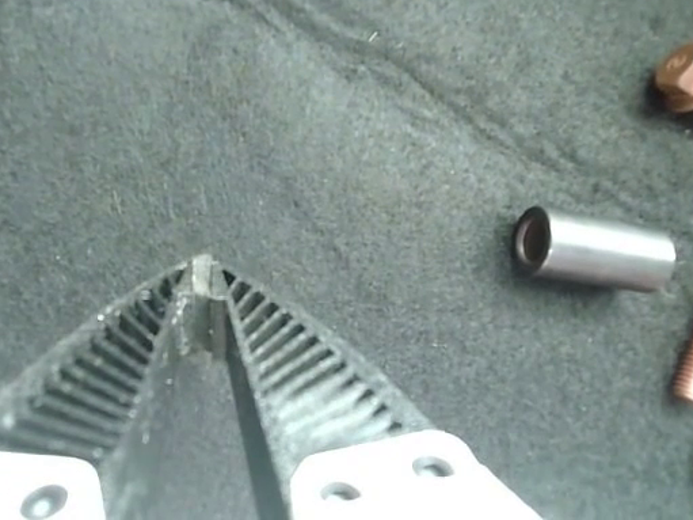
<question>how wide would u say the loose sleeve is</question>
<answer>around 1.6 centimeters</answer>
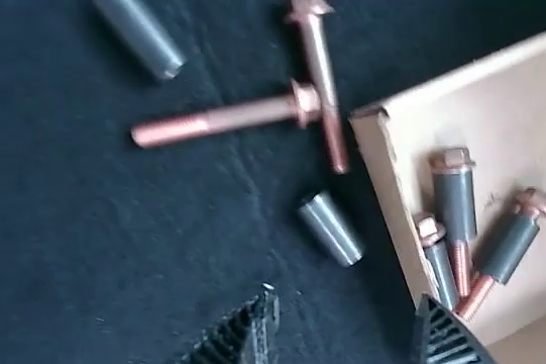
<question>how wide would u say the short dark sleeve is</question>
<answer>around 1.6 centimeters</answer>
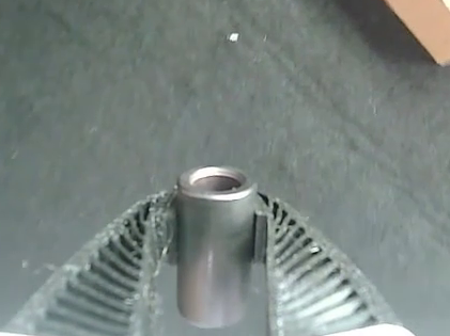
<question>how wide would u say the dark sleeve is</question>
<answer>around 2.0 centimeters</answer>
